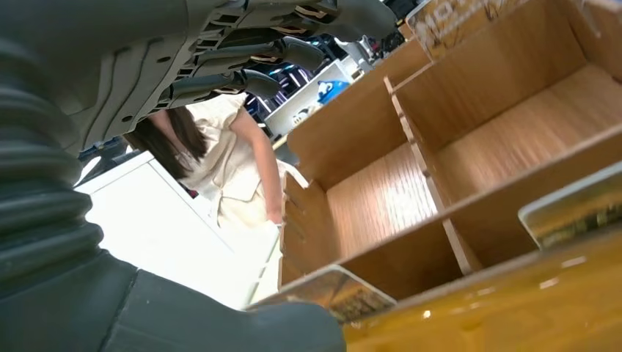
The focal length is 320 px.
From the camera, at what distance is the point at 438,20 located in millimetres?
197

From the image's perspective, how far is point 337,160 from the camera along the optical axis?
0.930ft
